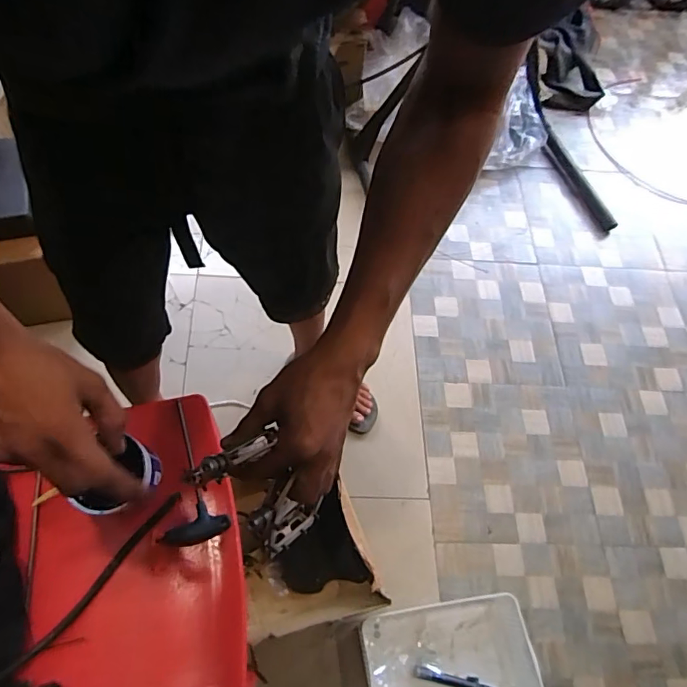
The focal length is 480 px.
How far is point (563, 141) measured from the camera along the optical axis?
6.003ft

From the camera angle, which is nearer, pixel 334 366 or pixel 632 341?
pixel 334 366

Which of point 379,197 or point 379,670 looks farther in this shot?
point 379,670

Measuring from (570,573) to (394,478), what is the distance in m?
0.447

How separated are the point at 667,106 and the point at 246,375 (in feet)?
6.726

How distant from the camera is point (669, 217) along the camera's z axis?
69.89 inches

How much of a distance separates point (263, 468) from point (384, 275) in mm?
187

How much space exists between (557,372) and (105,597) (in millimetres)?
1217

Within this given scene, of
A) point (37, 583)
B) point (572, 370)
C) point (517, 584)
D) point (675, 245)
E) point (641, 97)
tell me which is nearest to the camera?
point (37, 583)

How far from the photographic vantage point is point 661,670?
105.4cm

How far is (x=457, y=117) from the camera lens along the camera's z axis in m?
0.377

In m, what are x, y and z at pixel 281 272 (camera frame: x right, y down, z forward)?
(-0.100, -0.109, 0.761)

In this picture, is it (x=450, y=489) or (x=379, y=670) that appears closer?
(x=379, y=670)

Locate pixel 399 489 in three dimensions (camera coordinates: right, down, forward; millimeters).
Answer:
(132, 356, 1150)

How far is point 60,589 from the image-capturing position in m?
0.574

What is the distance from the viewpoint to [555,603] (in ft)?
3.543

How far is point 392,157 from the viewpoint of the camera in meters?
0.410

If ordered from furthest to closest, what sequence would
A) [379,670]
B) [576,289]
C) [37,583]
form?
[576,289] → [379,670] → [37,583]

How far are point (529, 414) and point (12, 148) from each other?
1.456 meters

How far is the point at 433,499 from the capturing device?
3.735ft

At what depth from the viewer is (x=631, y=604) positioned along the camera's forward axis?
1.108 m

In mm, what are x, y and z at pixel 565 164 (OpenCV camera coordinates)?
(748, -601, 1773)

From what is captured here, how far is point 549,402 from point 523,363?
0.124 metres
